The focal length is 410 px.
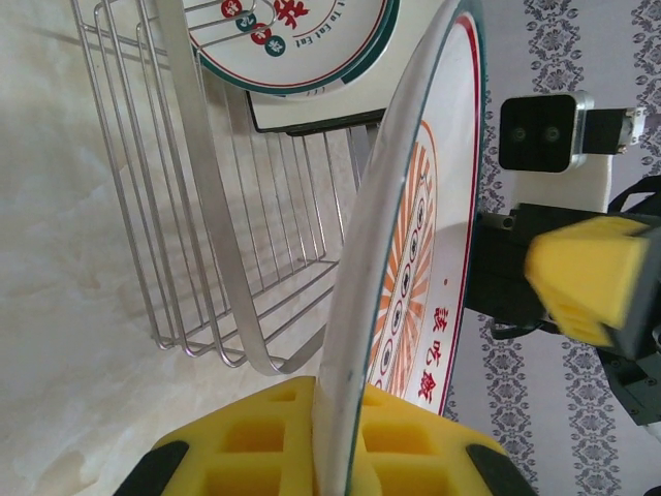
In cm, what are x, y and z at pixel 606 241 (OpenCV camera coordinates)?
(10.2, -0.4, 14.5)

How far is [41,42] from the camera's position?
229 millimetres

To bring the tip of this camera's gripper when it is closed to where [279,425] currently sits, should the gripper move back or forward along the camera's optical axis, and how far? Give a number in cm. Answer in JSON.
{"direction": "back", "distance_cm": 2.2}

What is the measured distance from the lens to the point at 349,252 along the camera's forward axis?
2.61 inches

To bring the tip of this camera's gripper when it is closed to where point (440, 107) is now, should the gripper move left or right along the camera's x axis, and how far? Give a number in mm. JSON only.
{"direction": "right", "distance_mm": 38}

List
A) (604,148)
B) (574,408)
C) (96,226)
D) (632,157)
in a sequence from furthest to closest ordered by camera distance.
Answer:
(574,408)
(632,157)
(96,226)
(604,148)

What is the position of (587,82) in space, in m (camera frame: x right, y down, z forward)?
(0.408, -0.262, 0.622)

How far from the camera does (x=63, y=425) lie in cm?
21.6

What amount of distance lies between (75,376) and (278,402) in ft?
0.659

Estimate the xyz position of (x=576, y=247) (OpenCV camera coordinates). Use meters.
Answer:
(0.093, -0.001, 0.148)

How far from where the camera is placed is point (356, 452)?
6.1 cm

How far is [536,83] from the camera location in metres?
0.648

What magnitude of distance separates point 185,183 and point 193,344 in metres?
0.127

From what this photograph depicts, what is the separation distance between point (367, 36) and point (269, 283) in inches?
9.74

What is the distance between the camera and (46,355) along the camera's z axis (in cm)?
21.3

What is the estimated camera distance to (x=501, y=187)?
695 millimetres

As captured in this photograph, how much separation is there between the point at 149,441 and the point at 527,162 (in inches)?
11.35

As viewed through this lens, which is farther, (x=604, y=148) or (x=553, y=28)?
(x=553, y=28)

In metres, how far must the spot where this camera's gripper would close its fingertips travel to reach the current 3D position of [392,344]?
0.059

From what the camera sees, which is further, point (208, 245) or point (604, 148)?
point (208, 245)

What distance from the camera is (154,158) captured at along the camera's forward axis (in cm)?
29.9

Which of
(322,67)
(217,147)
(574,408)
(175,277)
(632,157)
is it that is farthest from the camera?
(574,408)

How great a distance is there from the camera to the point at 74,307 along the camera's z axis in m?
0.230

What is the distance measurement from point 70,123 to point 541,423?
85.0 centimetres

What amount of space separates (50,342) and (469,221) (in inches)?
8.89

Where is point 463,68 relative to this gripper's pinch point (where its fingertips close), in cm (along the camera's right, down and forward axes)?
(4.6, -9.5, 4.1)
